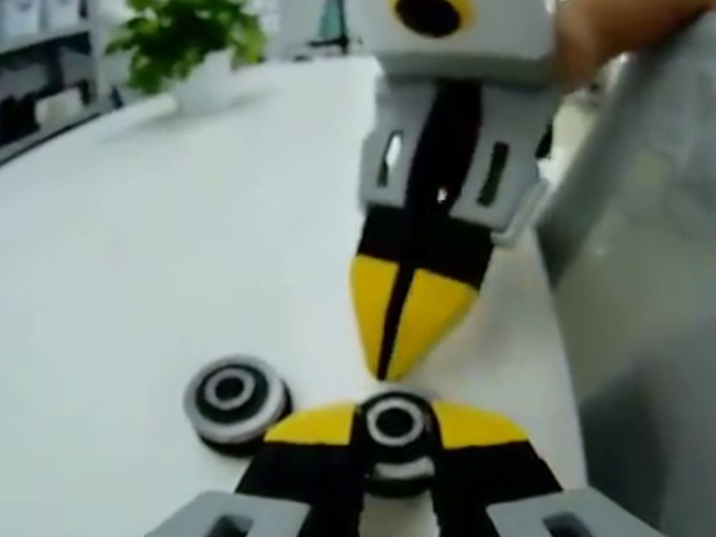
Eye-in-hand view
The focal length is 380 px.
In terms of distance to the camera, which is greater: the spot at pixel [642, 24] or the metal wheel at [397, 426]? -> spot at pixel [642, 24]
Tell me the distance between the spot at pixel [179, 402] and the metal wheel at [397, 426]. Answer in millimetres. Leave out the unit. -> 103
Estimate the real-world distance between the spot at pixel [386, 11] and the spot at pixel [635, 271]. Answer in millimetres. Leave out the unit. -> 194
The spot at pixel [635, 271] is further than the spot at pixel [179, 402] by how much in millimetres? Leave out the unit. -> 24
Tell me if the spot at pixel [233, 251] is beyond 130mm from the camera. -> Yes.
What is the Euclidean distance between the spot at pixel [637, 238] and the spot at pixel [642, 24] in millimetres? Leave out the unit. -> 132
Can you see whether the spot at pixel [637, 238] or the spot at pixel [386, 11] is farther from the camera? -> spot at pixel [637, 238]
what's the real distance the spot at pixel [435, 91] to the spot at pixel [233, 251]
Answer in millimetres. Leave out the unit. -> 181
